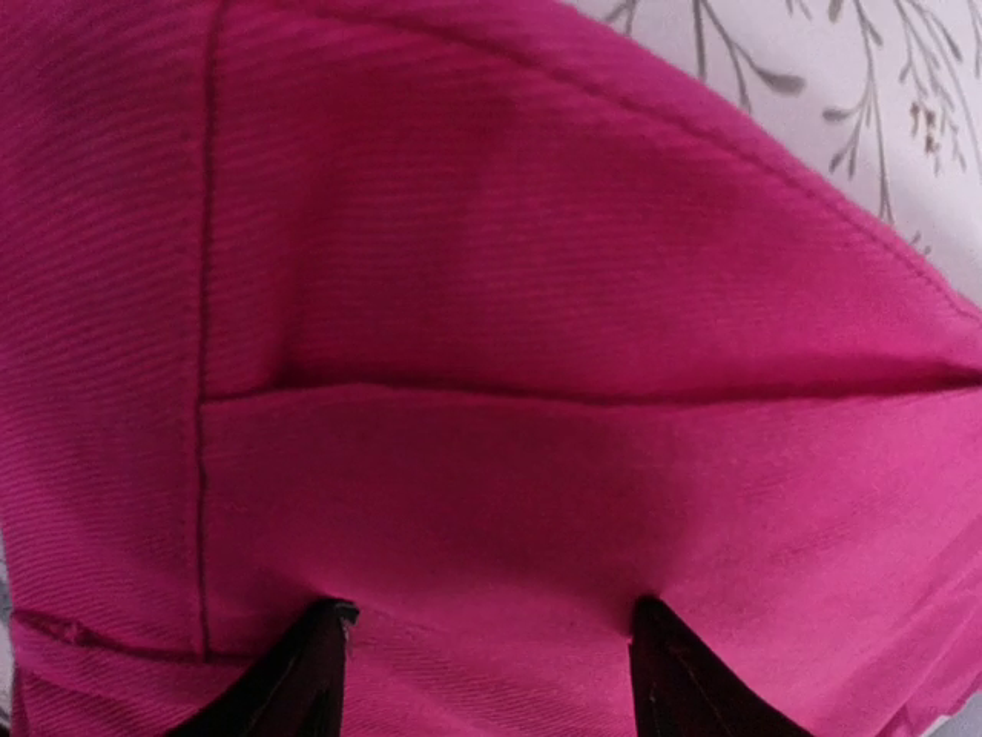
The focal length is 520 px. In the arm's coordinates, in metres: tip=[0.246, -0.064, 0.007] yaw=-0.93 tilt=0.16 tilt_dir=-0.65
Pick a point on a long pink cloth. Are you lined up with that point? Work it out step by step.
Long pink cloth: at (421, 310)
Where the gripper would land: (488, 626)
Error right in the image ≈ -0.009 m
Error up in the image ≈ 0.064 m
Image right, in the arm's axes = (cos(yaw), sin(yaw)) = (cos(-0.93), sin(-0.93)) = (0.598, -0.802)
Image up, in the arm's axes = (-sin(yaw), cos(yaw)) = (0.802, 0.598)
Move = error right × image right + error up × image up = -0.009 × (0.598, -0.802) + 0.064 × (0.802, 0.598) = (0.046, 0.045) m
Target = tip + move = (0.246, -0.064) + (0.046, 0.045) = (0.292, -0.019) m
Distance to move = √(0.046² + 0.045²) = 0.064 m
Lined up (within 0.02 m)? 0.064 ≥ 0.02, so no
